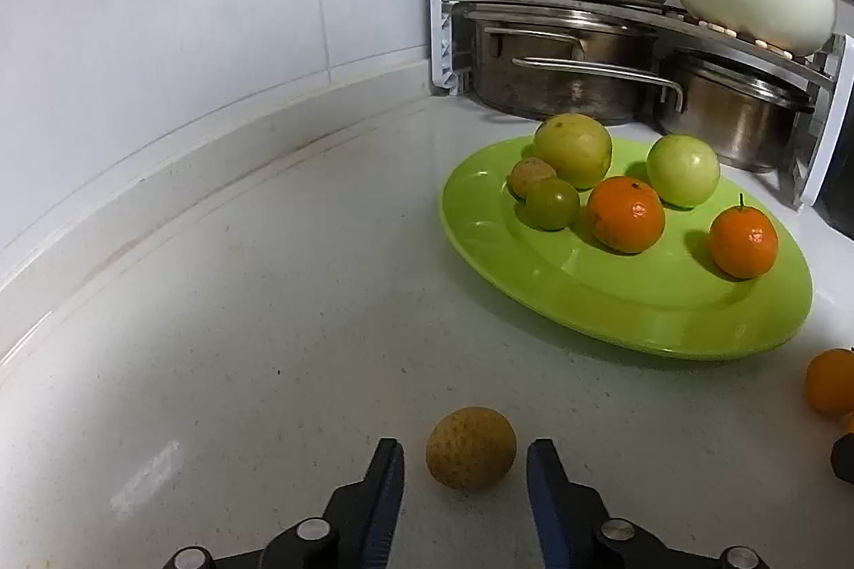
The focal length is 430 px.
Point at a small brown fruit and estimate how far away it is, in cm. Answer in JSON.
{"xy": [470, 447], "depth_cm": 11.7}
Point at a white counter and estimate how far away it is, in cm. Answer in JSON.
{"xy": [228, 357], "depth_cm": 17.2}
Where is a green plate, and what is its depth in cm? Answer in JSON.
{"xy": [636, 309], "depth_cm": 17.1}
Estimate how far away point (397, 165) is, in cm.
29.8
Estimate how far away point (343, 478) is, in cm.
13.6
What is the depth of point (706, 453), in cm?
13.8
